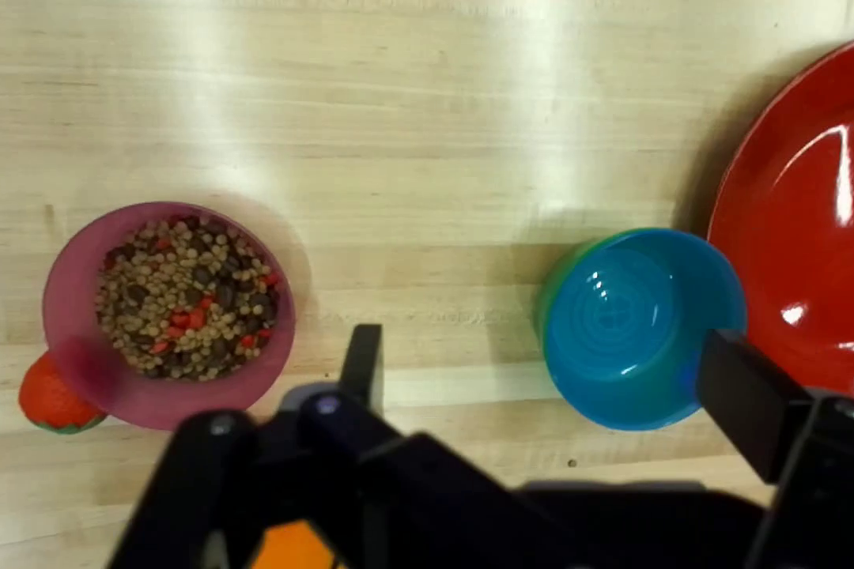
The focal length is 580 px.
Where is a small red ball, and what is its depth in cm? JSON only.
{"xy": [57, 395], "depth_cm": 29.6}
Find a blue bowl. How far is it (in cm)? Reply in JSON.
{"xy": [614, 316], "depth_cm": 36.4}
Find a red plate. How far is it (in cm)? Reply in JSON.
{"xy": [839, 238], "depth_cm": 38.2}
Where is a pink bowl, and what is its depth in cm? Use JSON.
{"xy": [76, 295], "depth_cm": 29.4}
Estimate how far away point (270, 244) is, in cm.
33.3
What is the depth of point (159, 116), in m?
0.310
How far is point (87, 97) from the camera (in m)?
0.303
